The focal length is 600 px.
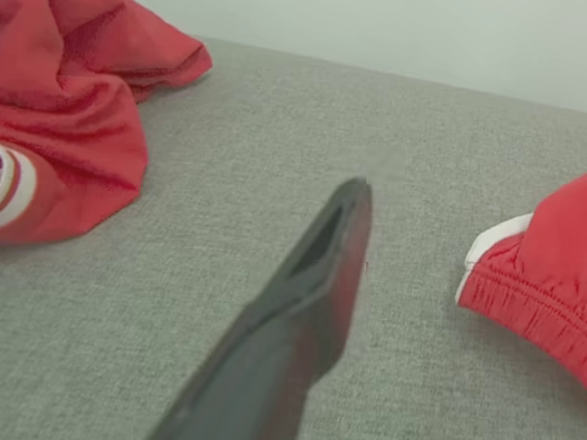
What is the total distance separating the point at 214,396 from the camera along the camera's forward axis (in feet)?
0.24

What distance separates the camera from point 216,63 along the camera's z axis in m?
0.43

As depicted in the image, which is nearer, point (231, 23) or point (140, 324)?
point (140, 324)

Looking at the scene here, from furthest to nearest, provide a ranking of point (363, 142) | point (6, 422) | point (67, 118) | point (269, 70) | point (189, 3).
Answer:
point (189, 3) > point (269, 70) > point (363, 142) > point (67, 118) > point (6, 422)

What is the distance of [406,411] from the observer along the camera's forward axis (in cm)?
21.2

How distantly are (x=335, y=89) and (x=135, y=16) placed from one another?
0.13 metres

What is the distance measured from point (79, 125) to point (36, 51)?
0.03m

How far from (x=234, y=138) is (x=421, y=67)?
0.32 metres

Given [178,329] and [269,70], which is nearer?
[178,329]

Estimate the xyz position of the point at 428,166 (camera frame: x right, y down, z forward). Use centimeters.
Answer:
(7.3, -2.8, 32.4)

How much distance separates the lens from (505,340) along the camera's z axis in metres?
0.23

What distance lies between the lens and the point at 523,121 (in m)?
0.38

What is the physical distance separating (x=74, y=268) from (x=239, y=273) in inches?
2.42

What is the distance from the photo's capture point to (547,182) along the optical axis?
315 mm

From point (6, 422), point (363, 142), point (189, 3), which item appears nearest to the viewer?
point (6, 422)

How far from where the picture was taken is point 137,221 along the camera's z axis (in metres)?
0.29

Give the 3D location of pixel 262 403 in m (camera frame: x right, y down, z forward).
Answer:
(-0.003, 0.020, 0.073)

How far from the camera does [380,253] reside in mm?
268

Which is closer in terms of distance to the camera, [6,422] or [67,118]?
[6,422]

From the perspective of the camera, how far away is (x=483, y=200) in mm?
299

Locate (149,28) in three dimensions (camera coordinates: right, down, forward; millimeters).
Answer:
(-77, -105, 348)

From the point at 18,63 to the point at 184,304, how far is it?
120 mm

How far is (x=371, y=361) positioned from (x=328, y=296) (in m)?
0.15
